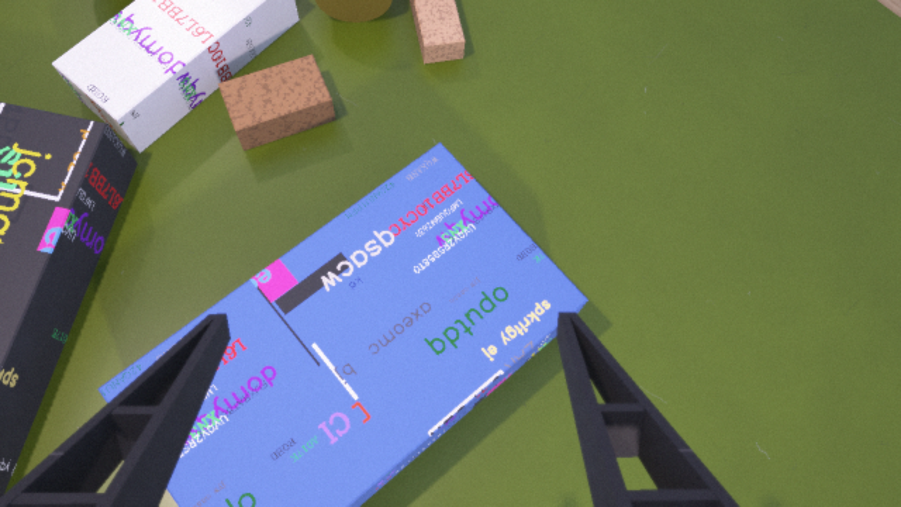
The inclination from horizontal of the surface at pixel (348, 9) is 90°.
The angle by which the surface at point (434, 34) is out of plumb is 90°.
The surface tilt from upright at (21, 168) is 90°.
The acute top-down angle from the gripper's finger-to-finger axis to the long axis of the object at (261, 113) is 23°.
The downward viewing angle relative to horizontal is 69°.
